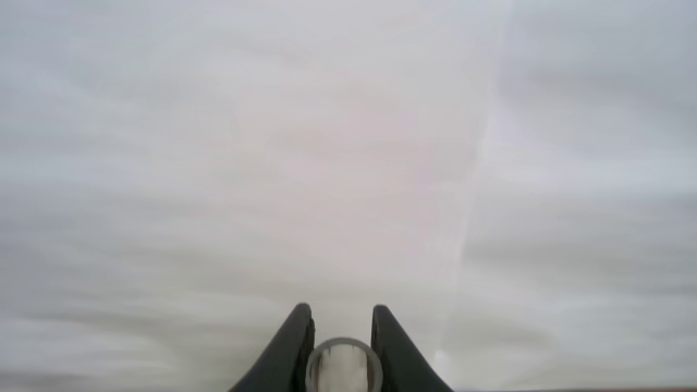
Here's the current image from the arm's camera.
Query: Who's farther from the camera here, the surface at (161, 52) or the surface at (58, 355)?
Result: the surface at (58, 355)
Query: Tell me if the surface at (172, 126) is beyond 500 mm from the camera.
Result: no
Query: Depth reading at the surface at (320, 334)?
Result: 315 mm
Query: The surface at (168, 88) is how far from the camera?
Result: 229 mm
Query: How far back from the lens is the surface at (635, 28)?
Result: 227 mm
